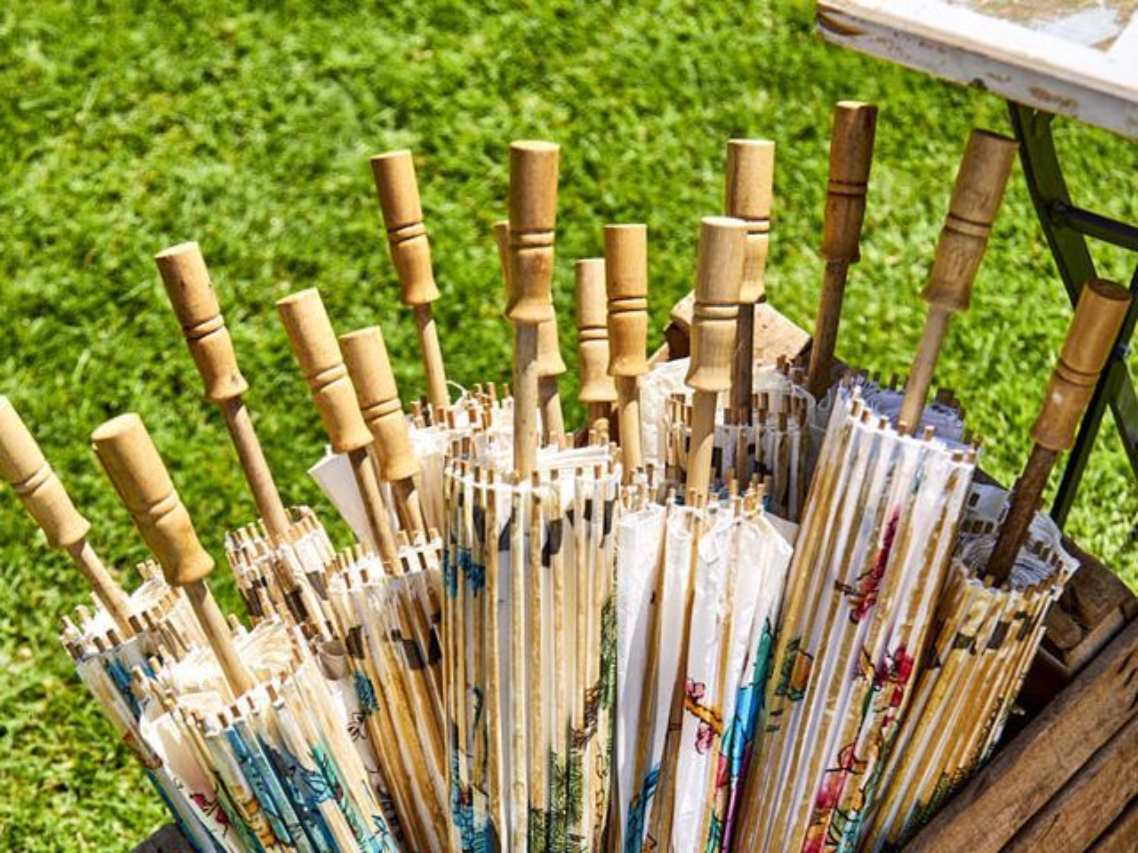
<question>What width must the gripper clear to close on the tall wooden stick at (530, 278)?</question>
<answer>25 mm.</answer>
<question>What width must the gripper clear to close on the turned wood handle at (969, 219)?</question>
<answer>26 mm.</answer>
<question>Can you tell how far the turned wood handle at (969, 219) is from the camera?</question>
<answer>1140 mm.</answer>
<question>I'd like the real length of the turned wood handle at (969, 219), please.</question>
<answer>107 mm.</answer>
<question>Work out how far the umbrella shaft at (255, 466) is from the turned wood handle at (969, 219).</question>
<answer>485 mm.</answer>
